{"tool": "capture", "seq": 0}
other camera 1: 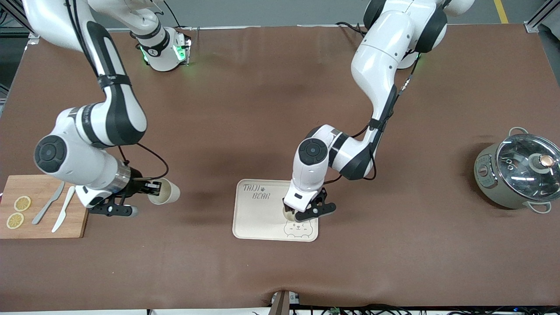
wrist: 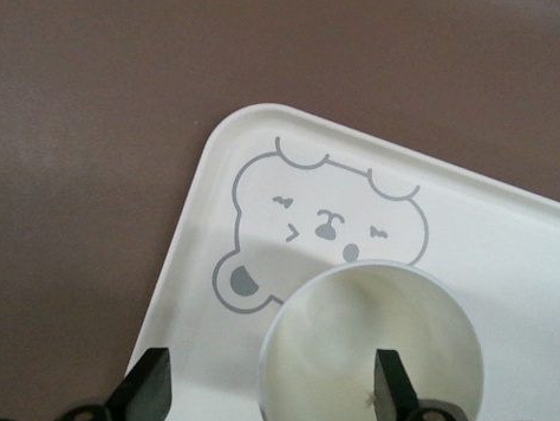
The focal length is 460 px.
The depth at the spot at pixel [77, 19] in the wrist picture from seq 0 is 23.8 centimetres.
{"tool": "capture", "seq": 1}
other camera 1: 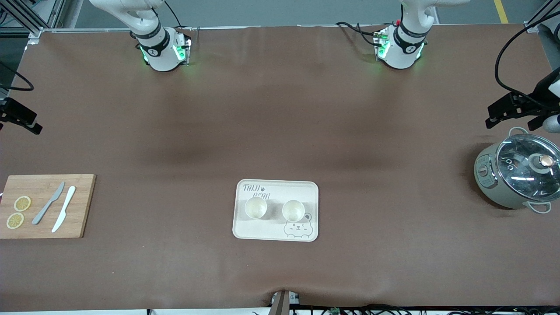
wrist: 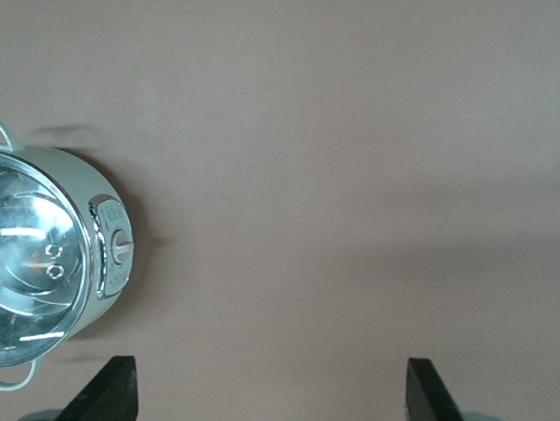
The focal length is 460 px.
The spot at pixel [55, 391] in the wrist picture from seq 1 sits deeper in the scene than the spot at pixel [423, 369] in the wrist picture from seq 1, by 52.6 centimetres.
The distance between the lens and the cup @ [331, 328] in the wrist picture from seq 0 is 22.4 centimetres.
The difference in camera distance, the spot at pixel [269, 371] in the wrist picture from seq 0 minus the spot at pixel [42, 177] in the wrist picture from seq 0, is -5.5 centimetres.
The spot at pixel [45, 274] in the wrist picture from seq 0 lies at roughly 23.1 centimetres from the camera.
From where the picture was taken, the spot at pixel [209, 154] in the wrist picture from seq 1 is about 61.6 centimetres away.
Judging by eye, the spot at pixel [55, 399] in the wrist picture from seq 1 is 66.5 centimetres from the camera.
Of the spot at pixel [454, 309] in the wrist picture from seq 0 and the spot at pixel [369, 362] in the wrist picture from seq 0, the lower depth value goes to the spot at pixel [454, 309] in the wrist picture from seq 0.
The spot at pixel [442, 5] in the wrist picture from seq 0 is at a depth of 24.4 centimetres.
